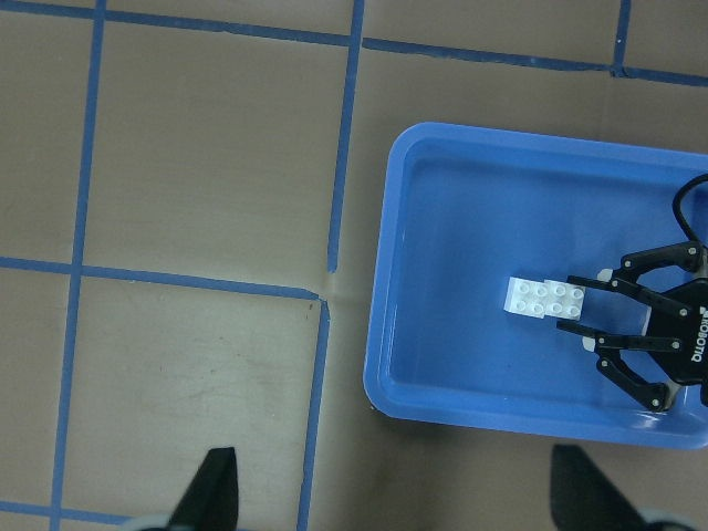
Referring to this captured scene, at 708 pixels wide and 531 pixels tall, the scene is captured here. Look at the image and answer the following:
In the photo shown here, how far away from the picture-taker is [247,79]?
48.0cm

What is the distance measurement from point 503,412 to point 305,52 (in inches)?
14.87

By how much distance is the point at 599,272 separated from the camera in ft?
1.584

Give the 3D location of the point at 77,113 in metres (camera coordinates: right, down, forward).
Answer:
(-0.262, -0.145, 0.482)

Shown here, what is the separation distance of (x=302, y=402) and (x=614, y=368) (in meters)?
0.276

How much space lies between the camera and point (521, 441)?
491 mm

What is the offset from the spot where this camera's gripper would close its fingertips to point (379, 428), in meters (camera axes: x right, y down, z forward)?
(0.010, 0.097, 0.331)

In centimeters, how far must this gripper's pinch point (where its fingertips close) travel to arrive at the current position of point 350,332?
32.8

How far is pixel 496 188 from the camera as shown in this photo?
480mm

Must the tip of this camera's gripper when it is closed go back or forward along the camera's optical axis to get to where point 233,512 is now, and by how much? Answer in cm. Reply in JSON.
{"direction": "back", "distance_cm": 1.9}

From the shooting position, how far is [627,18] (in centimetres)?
47.5

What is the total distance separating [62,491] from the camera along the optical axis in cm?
49.5

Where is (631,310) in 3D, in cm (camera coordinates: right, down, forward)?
(25.9, 4.0, 48.3)

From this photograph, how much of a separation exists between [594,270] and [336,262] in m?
0.243

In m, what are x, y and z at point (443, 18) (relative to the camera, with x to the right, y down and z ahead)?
(0.080, -0.232, 0.476)

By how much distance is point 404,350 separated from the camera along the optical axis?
1.597 ft

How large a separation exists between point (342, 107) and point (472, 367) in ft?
0.900

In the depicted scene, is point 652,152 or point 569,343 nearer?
point 652,152

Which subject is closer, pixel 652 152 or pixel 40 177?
pixel 652 152

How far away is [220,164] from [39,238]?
18.7cm

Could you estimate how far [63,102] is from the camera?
481 millimetres

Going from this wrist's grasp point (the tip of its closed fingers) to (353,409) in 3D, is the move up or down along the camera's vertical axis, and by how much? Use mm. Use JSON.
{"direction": "down", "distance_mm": 79}

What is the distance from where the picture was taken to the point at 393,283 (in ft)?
1.567

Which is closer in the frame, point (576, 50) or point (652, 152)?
point (652, 152)

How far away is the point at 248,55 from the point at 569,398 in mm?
443
